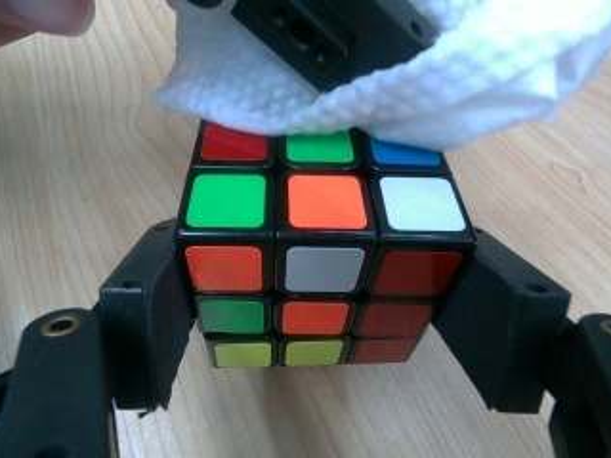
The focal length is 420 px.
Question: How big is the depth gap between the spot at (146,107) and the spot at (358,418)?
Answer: 8.1 cm.

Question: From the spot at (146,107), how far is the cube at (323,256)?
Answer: 18.9 cm.

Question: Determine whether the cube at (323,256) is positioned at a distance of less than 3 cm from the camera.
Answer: No.

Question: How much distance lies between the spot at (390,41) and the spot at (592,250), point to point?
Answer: 16.5 cm.

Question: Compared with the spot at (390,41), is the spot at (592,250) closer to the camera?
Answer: No.

